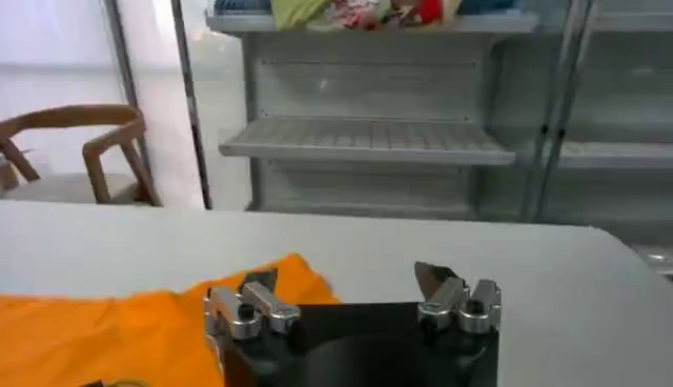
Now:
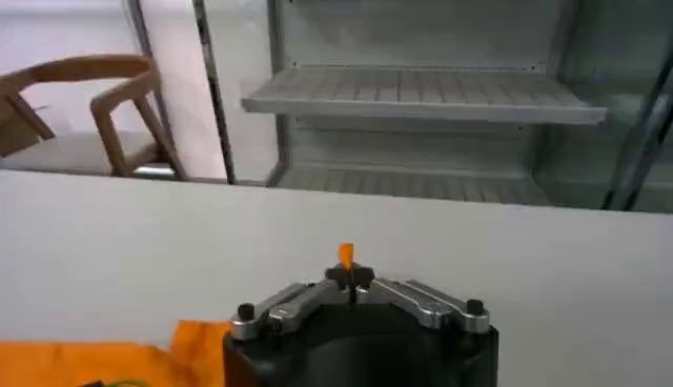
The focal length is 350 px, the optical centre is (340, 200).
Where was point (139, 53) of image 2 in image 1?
[126, 104]
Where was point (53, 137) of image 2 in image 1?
[37, 178]
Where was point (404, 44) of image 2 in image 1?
[360, 100]
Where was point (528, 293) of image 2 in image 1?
[401, 265]
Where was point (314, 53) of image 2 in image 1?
[284, 106]
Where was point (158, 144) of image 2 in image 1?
[140, 185]
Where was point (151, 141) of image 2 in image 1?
[135, 182]
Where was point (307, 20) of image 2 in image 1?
[278, 79]
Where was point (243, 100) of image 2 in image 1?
[220, 146]
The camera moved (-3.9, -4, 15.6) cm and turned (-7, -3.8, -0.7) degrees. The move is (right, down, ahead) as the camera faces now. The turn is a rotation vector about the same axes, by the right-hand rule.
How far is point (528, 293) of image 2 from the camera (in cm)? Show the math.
Match in image 1: (401, 265)
Lens distortion: small
With the camera's turn undone = (401, 265) rotated by (7, 3.8, 0.7) degrees = (424, 223)
Shift in x = 424 − 528 = -104 px
Pixels from centre = 424 − 340 = 84 px
Depth = (focal length × move right − pixels from centre × move ahead) ÷ shift = (350 × (-3.9) − 84 × 15.6) ÷ (-104) = (-1365 − 1310.4) ÷ (-104) = -2675.4 ÷ (-104) = 25.7 cm
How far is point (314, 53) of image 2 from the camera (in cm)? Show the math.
Match in image 1: (284, 106)
Lens distortion: small
With the camera's turn undone = (284, 106) rotated by (7, 3.8, 0.7) degrees = (307, 59)
Shift in x = 307 − 314 = -7 px, too small to triangulate
Depth ≈ 119.0 cm
